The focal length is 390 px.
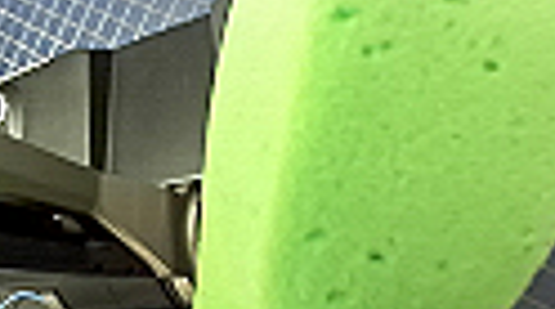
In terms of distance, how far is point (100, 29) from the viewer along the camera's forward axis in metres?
0.890

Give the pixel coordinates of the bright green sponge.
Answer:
[400, 167]

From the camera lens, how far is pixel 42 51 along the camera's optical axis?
92.9 cm

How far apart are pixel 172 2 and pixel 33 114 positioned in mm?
422

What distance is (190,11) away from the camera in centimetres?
83.3

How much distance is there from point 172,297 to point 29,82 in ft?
1.429

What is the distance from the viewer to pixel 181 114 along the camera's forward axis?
0.516m

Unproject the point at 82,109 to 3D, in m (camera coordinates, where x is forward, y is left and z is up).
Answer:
(0.524, 0.271, 0.063)

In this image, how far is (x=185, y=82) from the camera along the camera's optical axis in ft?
1.746

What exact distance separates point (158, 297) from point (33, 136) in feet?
1.159

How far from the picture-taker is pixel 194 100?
0.516 m

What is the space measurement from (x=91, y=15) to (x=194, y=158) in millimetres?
628

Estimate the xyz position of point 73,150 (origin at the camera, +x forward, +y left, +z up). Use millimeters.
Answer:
(511, 278, 7)

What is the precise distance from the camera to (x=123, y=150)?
1.728ft

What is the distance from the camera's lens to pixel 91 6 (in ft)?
2.967
